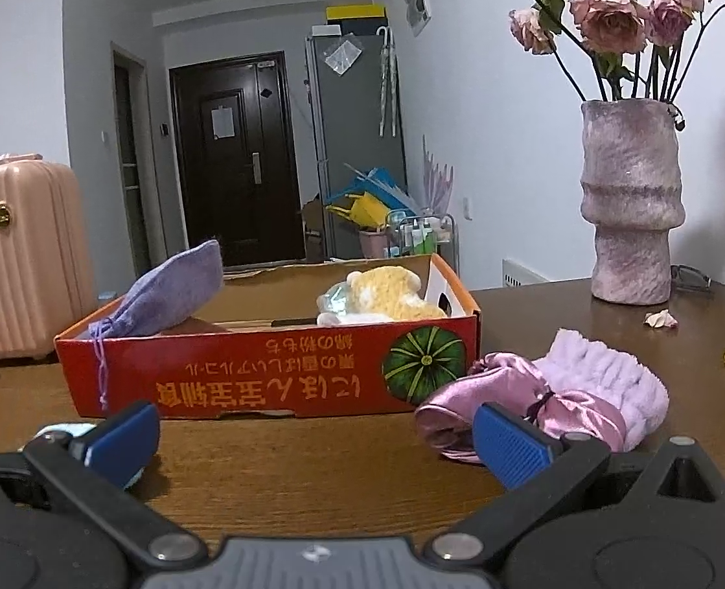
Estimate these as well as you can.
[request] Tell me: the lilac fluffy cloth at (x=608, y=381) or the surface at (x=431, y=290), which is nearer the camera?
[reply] the lilac fluffy cloth at (x=608, y=381)
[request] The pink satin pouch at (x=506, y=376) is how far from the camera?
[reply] 256 millimetres
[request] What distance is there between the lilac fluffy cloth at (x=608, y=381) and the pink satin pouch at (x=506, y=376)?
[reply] 72 millimetres
